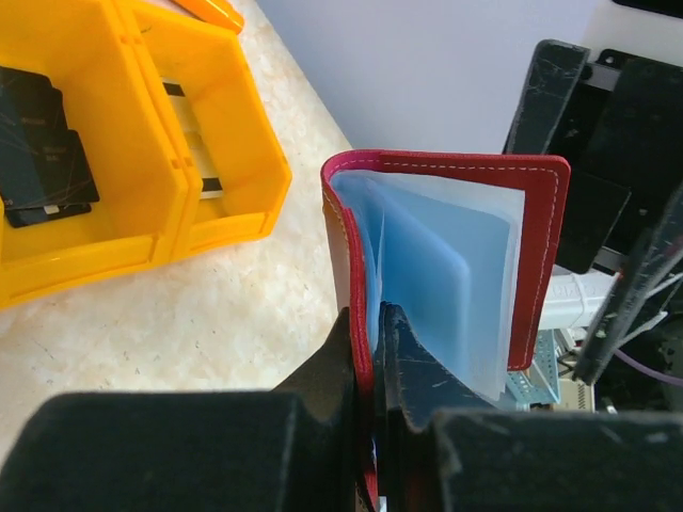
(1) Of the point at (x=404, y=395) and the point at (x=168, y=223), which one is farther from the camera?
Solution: It would be the point at (x=168, y=223).
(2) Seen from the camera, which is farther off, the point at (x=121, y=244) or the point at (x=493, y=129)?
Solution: That would be the point at (x=493, y=129).
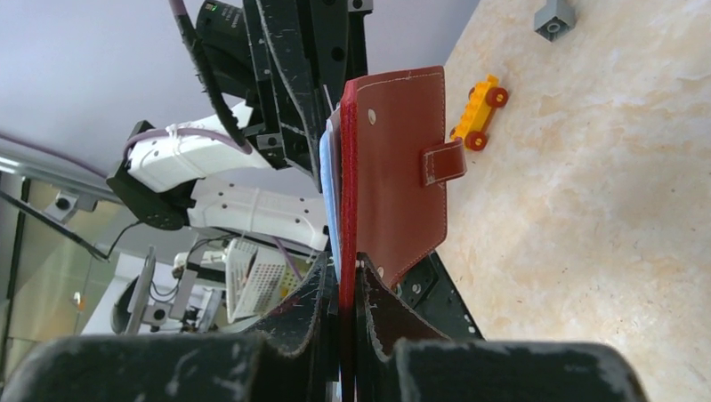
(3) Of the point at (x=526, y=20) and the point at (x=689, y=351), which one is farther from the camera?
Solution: It would be the point at (x=526, y=20).
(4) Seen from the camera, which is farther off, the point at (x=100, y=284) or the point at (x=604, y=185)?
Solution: That would be the point at (x=100, y=284).
